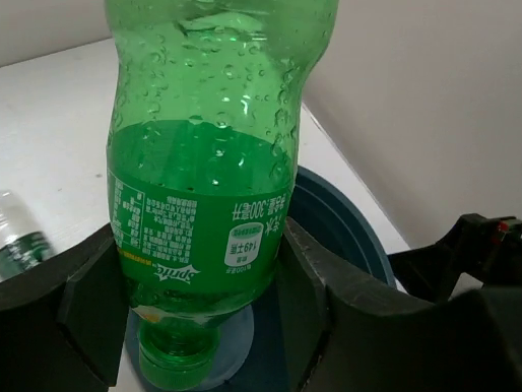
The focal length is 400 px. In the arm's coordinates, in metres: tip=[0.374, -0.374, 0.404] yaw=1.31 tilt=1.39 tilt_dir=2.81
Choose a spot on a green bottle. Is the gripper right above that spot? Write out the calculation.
Green bottle: pixel (208, 136)
Where the gripper would land: (206, 224)
Error right in the picture ≈ -0.016 m
Error up in the picture ≈ 0.000 m
Picture right, in the arm's axes = (cos(yaw), sin(yaw)) = (cos(1.31), sin(1.31)) = (0.258, 0.966)
Picture up, in the arm's axes = (-sin(yaw), cos(yaw)) = (-0.966, 0.258)
Move = error right · picture right + error up · picture up = -0.016 · (0.258, 0.966) + 0.000 · (-0.966, 0.258) = (-0.004, -0.015) m
Target = tip + move = (0.374, -0.374) + (-0.004, -0.015) = (0.370, -0.389) m
Distance to move = √((-0.004)² + (-0.015)²) = 0.016 m
Lined up (within 0.02 m)? 0.016 < 0.02, so yes
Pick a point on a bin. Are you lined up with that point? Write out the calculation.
Bin: pixel (350, 237)
Where the gripper would land: (206, 224)
Error right in the picture ≈ 0.197 m
Error up in the picture ≈ 0.076 m, ignoring height (the point only appears below the landing spot because of the viewpoint)
Picture right, in the arm's axes = (cos(yaw), sin(yaw)) = (cos(1.31), sin(1.31)) = (0.258, 0.966)
Picture up, in the arm's axes = (-sin(yaw), cos(yaw)) = (-0.966, 0.258)
Move = error right · picture right + error up · picture up = 0.197 · (0.258, 0.966) + 0.076 · (-0.966, 0.258) = (-0.023, 0.210) m
Target = tip + move = (0.374, -0.374) + (-0.023, 0.210) = (0.351, -0.164) m
Distance to move = √((-0.023)² + 0.210²) = 0.211 m
Lined up (within 0.02 m)? 0.211 ≥ 0.02, so no
